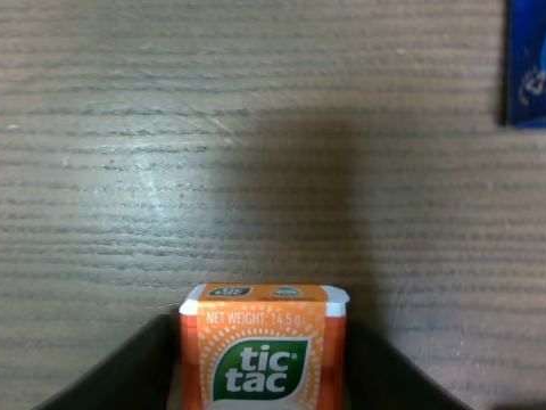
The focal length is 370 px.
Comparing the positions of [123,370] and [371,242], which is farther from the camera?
[371,242]

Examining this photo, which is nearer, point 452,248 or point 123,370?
point 123,370

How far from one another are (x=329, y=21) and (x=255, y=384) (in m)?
0.089

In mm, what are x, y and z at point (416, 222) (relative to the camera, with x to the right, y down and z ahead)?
(38, 5, 99)

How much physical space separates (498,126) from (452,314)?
51 millimetres

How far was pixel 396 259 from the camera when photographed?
99mm

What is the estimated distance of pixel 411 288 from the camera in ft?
0.327

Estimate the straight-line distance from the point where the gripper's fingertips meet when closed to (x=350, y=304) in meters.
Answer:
0.028

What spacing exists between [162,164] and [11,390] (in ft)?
0.240

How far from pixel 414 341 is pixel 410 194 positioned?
39 mm

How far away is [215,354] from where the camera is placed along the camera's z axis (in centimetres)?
8.1

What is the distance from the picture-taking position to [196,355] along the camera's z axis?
8.1 centimetres

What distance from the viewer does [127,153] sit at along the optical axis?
3.62 inches

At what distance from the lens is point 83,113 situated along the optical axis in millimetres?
90

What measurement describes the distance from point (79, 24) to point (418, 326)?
0.384ft

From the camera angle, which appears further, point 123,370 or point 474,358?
point 474,358

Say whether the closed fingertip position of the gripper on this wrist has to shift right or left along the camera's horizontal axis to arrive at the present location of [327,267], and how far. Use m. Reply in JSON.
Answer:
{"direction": "right", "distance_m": 0.019}

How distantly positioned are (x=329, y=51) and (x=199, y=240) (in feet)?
0.191

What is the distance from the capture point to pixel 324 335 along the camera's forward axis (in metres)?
0.082

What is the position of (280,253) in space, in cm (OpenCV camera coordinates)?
(0.2, 1.3, 9.7)

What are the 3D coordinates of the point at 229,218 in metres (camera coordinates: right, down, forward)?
(-0.011, 0.003, 0.095)

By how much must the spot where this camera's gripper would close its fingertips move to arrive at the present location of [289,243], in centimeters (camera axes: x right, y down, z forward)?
(0.9, -2.6, 0.1)

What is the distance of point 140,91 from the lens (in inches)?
3.58

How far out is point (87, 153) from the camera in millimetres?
91
